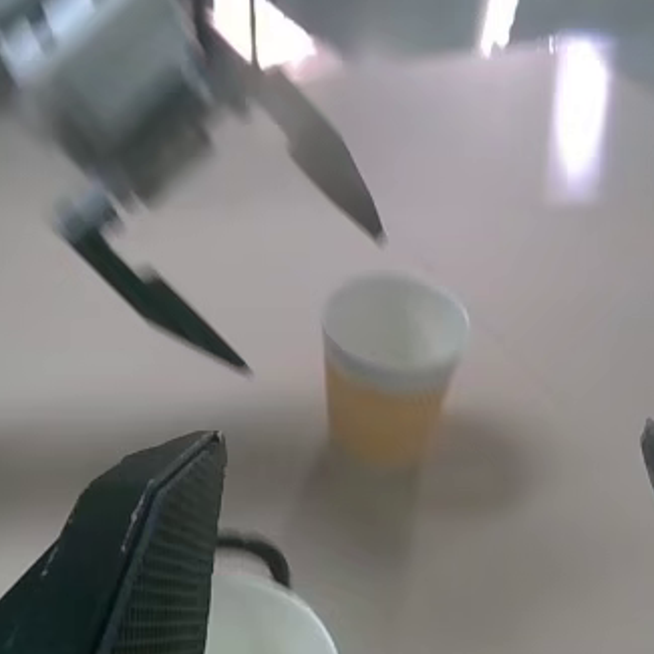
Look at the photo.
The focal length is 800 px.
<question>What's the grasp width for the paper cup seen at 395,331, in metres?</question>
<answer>Something like 0.059m.</answer>
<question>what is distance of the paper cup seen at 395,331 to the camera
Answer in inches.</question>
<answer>Approximately 15.1in.</answer>
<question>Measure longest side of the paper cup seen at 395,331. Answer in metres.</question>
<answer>I'd say 0.093m.</answer>
